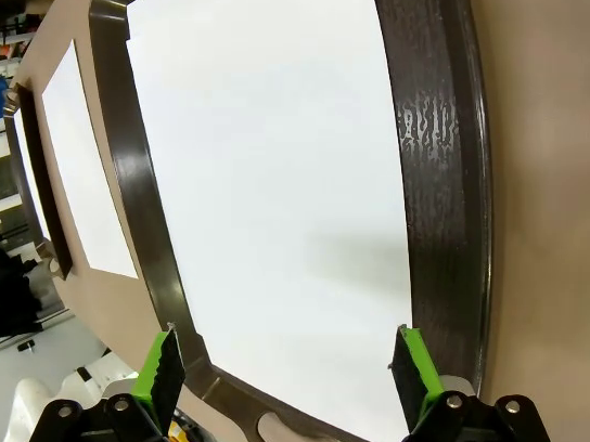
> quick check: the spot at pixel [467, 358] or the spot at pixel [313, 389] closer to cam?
The spot at pixel [467, 358].
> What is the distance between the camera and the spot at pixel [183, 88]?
24.6 centimetres.
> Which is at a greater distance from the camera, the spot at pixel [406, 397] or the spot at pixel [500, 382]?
The spot at pixel [500, 382].
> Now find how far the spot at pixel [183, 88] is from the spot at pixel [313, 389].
22.5 centimetres.
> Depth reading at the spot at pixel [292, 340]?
25.3 centimetres.
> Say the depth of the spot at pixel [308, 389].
26.0 centimetres.
